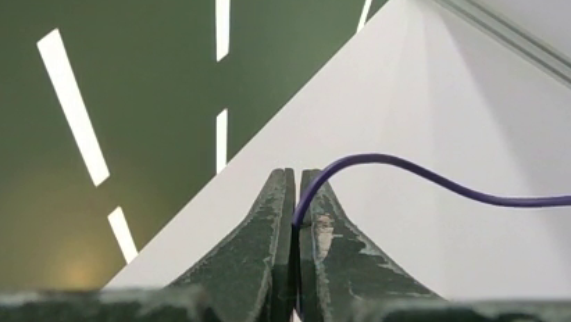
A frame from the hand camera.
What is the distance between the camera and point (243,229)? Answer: about 104 millimeters
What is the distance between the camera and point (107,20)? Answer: about 1098 millimeters
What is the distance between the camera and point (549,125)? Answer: about 901 millimeters
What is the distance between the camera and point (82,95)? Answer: about 1026 millimeters
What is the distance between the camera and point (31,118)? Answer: about 986 millimeters
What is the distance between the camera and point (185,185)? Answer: about 1015 millimeters
